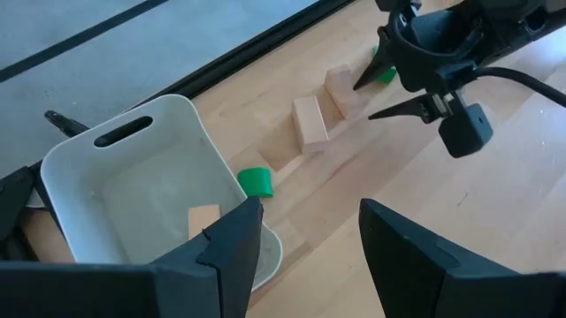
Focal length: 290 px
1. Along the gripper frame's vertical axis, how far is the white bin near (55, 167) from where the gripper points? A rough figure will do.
Down by 0.03 m.
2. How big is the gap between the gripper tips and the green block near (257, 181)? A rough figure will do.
0.21 m.
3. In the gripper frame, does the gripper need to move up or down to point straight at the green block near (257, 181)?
Down.
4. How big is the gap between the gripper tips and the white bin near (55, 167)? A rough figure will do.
0.25 m.
